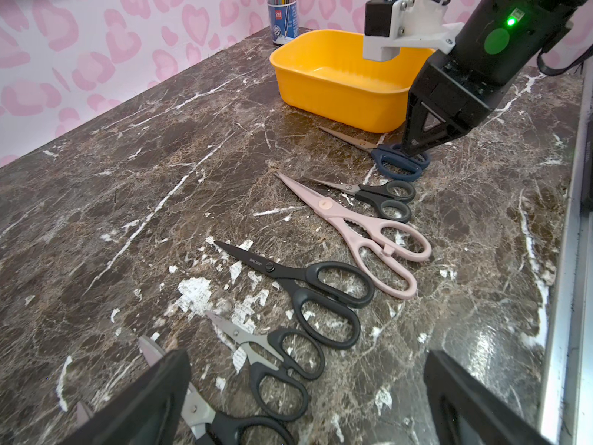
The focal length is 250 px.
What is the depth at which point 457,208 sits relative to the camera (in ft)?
0.899

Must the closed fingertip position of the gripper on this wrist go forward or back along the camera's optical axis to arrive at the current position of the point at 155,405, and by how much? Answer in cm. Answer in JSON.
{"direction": "back", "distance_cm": 2.0}

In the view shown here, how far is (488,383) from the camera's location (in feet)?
0.591

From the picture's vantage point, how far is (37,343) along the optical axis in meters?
0.236

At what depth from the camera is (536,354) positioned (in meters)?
0.187

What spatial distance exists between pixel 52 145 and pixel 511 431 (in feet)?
2.052

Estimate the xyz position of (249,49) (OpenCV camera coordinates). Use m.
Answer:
(-0.113, -0.399, 0.615)

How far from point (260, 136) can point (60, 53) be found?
1.260 ft

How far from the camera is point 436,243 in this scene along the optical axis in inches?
9.93

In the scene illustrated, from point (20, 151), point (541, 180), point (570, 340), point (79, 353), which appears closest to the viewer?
point (570, 340)

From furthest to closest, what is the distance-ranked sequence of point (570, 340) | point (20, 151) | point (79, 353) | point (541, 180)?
1. point (20, 151)
2. point (541, 180)
3. point (79, 353)
4. point (570, 340)

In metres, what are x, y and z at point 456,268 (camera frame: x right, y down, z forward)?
(0.155, 0.041, 0.234)

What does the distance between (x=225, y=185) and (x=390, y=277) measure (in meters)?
0.230

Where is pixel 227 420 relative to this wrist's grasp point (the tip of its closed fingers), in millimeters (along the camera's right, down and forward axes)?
(-52, 82, 84)

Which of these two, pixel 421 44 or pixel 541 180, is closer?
pixel 421 44

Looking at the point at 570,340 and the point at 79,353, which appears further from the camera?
the point at 79,353

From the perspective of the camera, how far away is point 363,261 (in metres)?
0.243

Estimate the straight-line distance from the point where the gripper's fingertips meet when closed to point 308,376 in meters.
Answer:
0.115

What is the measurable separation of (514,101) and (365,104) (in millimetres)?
262

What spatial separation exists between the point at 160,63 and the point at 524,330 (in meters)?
0.742

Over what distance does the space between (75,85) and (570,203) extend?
77.1 centimetres

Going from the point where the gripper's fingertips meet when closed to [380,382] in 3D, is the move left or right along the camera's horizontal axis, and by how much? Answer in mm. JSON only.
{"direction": "right", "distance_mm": 60}

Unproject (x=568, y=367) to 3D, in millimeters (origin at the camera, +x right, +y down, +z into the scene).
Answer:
(206, 103, 180)

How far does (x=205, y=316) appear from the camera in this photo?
0.234 metres

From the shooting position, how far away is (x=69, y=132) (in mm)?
459

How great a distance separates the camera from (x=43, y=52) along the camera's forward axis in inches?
16.81

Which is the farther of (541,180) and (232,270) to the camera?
(541,180)
